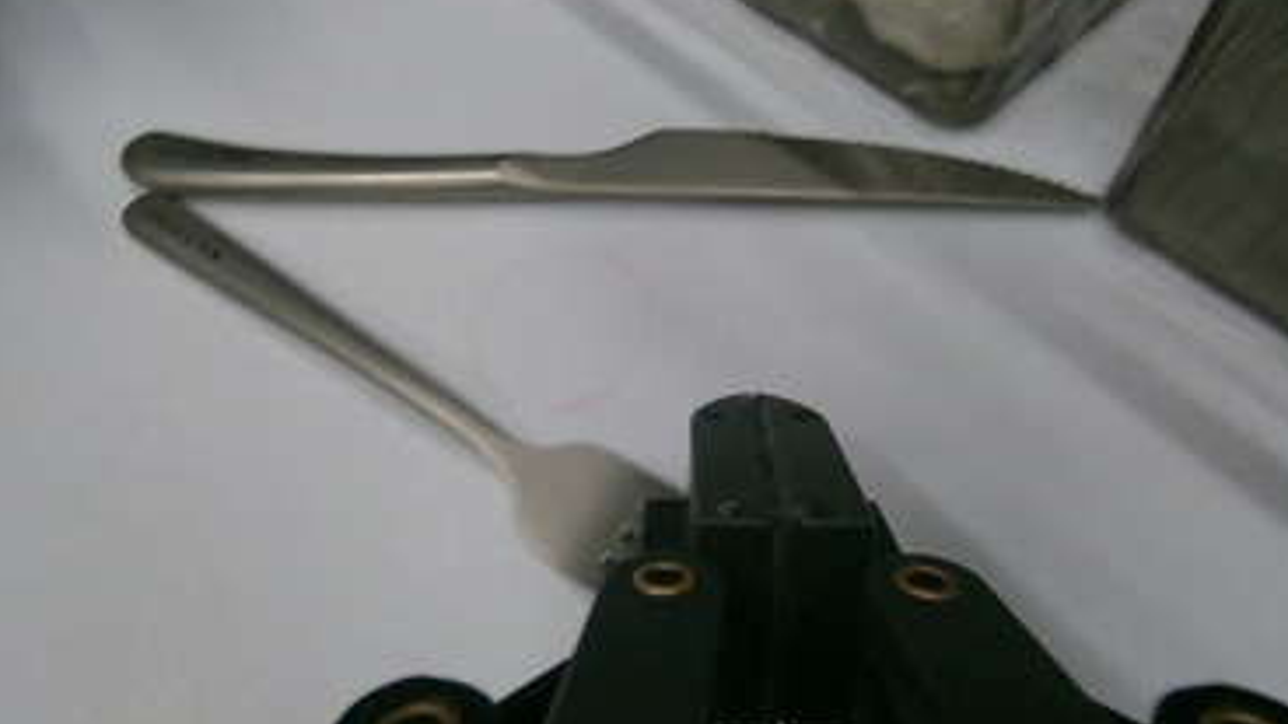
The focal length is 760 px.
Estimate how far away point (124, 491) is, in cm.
15.8
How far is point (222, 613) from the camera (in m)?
0.143
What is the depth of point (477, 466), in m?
0.149
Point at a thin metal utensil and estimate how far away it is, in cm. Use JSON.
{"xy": [579, 491], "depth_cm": 14.4}
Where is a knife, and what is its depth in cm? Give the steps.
Pixel: (677, 162)
Edges: (124, 156), (1020, 172)
Size in pixels = √((1020 - 124)² + (172 - 156)²) = 896 px
Real size ≈ 21.8 cm
Depth = focal length × real size / size in pixels = 760 × 21.8 / 896 = 18.5 cm
